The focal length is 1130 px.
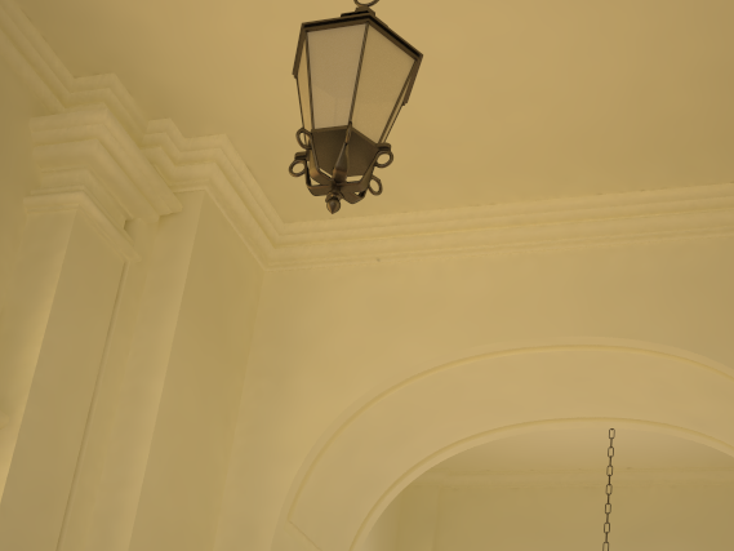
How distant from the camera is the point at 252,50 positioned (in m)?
7.20

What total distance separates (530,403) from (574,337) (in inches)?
40.2

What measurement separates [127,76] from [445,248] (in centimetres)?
240

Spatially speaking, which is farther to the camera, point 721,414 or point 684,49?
point 721,414

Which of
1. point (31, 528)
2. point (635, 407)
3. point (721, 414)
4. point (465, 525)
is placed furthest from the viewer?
point (465, 525)

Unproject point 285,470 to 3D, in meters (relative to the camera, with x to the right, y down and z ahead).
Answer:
(-0.56, 1.33, 7.71)

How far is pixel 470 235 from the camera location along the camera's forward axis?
26.7ft

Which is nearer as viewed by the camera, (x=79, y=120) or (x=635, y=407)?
(x=79, y=120)

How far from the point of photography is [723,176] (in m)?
7.52

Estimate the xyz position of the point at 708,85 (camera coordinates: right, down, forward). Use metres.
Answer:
(2.01, -1.09, 6.89)

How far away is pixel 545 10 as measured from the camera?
661cm

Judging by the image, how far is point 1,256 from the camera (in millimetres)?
6927

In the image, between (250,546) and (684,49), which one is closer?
(684,49)

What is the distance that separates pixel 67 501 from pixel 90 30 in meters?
2.81

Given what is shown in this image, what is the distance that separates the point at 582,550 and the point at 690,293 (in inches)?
186

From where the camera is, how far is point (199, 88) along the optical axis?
754 cm

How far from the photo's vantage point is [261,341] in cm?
838

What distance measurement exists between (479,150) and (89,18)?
250cm

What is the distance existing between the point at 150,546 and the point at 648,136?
4.01 metres

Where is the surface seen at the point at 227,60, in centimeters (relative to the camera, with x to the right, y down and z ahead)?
(-84, -127, 729)

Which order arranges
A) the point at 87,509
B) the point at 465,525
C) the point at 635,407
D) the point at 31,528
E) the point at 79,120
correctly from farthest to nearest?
the point at 465,525 > the point at 635,407 > the point at 79,120 > the point at 87,509 > the point at 31,528

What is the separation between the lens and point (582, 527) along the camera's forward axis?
11.5m

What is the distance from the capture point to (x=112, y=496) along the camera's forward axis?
6.83 metres
